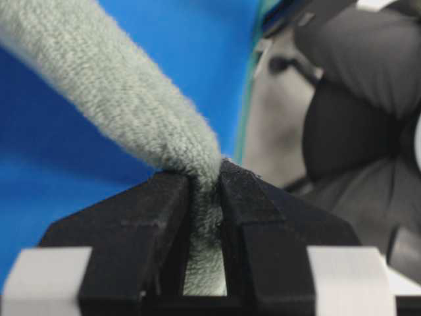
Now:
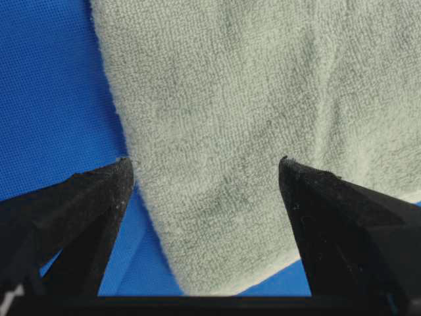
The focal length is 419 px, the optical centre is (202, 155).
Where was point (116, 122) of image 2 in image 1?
out of view
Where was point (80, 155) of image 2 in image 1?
out of view
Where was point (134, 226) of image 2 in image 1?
out of view
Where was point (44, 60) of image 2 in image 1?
out of view
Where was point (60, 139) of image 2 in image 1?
out of view
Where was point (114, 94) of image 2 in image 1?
out of view
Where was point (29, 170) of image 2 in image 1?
out of view
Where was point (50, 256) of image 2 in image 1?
on the gripper
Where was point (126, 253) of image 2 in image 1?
out of view
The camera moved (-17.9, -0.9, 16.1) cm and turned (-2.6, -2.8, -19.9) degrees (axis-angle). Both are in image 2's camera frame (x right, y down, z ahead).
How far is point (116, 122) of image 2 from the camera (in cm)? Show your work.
Match in image 1: out of view, so can't triangulate
Estimated depth ~ 22.9 cm
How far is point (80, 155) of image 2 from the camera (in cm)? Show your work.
Match in image 1: out of view, so can't triangulate
Estimated depth ~ 22.6 cm
